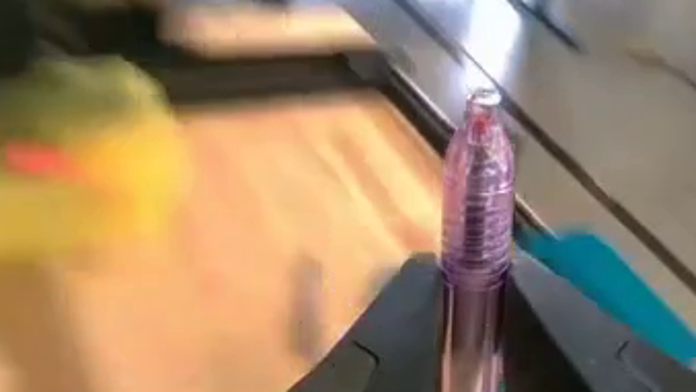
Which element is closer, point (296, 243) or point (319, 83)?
point (296, 243)

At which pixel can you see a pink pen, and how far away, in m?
(475,243), 0.093 m

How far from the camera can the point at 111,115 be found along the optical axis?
1.665ft

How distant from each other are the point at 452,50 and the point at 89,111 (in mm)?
2547

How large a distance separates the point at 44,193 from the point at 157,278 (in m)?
0.086

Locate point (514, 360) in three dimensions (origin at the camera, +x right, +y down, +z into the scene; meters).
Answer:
(0.023, 0.023, 0.092)

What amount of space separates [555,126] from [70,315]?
7.695 ft

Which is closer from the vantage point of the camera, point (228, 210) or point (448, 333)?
point (448, 333)

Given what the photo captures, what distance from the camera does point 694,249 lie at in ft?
6.781

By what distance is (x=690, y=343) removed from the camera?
0.396 metres

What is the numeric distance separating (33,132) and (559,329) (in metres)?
0.480

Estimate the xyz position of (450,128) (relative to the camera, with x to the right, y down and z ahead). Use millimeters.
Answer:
(100, -66, 634)

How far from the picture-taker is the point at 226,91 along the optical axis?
62.0 cm

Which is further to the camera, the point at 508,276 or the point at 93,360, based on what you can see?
the point at 93,360

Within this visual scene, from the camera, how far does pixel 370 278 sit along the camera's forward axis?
48.5cm

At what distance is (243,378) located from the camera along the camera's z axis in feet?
1.322

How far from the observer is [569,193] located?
2199mm

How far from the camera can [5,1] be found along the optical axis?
0.215 meters
